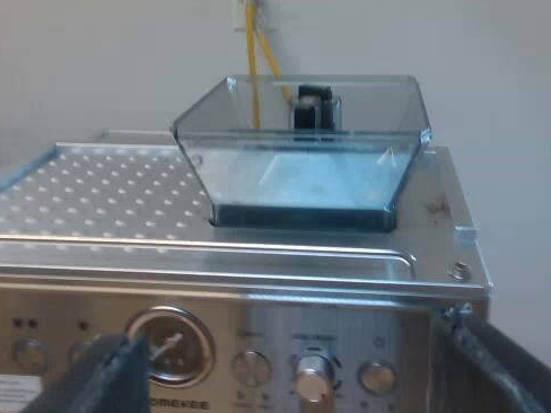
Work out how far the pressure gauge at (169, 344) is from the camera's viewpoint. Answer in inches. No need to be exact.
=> 13 inches.
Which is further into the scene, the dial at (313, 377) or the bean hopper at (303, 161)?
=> The bean hopper.
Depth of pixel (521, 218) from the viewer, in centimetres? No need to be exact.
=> 92 centimetres.
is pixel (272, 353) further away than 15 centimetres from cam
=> Yes.
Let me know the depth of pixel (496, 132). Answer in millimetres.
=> 886 millimetres.
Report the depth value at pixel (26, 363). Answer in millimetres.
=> 358 millimetres.
